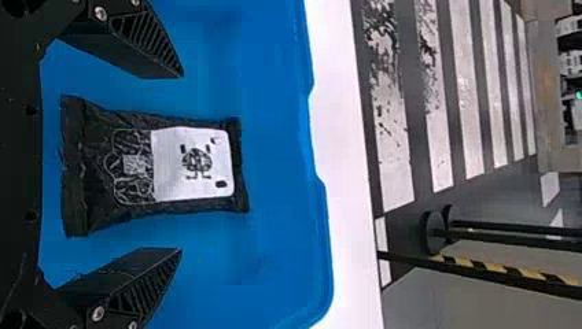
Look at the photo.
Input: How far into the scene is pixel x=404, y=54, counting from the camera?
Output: 2099 mm
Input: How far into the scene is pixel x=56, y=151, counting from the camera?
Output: 213 mm
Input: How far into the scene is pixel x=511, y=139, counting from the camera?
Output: 3969 mm
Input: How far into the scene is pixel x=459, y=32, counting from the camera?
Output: 2851 mm
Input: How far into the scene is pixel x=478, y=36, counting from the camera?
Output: 3250 mm
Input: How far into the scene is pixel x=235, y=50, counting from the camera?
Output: 302 mm
